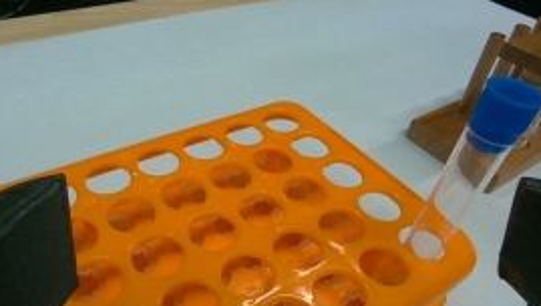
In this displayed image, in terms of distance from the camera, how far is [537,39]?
0.253 metres

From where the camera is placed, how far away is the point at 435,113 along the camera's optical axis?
313 mm

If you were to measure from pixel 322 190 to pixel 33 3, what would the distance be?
2.019 metres

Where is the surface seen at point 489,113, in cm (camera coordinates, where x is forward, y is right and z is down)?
(12.9, 6.3, -1.1)

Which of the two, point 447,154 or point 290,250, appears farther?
point 447,154

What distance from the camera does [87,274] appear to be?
140 millimetres

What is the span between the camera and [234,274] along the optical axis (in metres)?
0.151

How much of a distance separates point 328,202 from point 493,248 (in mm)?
118

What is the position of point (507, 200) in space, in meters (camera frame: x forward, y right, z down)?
(0.275, 0.146, 0.030)

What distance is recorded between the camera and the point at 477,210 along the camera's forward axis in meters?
0.263

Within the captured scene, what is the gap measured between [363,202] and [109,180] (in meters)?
0.114

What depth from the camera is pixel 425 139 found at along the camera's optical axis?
302 mm

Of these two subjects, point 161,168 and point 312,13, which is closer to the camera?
point 161,168

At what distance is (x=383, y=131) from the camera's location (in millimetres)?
316

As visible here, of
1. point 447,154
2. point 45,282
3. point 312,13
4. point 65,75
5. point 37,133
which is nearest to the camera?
point 45,282

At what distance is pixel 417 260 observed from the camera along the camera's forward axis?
0.534 ft

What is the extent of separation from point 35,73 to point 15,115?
0.055 m

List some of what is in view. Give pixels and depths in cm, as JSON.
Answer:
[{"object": "tube", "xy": [485, 158], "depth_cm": 13.8}, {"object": "rack", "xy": [222, 244], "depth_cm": 16.1}]
